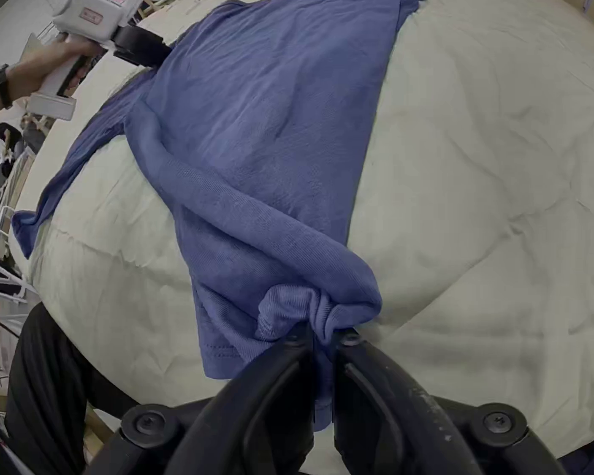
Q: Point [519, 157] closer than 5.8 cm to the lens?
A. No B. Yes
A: A.
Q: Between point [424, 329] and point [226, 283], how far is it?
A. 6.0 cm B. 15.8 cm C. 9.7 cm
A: C.
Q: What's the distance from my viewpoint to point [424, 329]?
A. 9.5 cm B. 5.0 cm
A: A.
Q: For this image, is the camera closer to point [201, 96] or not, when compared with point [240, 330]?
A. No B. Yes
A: A.
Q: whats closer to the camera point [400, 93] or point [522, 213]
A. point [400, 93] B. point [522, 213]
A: B.
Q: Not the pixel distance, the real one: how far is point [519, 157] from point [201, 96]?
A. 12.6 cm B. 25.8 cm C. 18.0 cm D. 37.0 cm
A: B.
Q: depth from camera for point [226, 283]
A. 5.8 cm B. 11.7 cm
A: B.
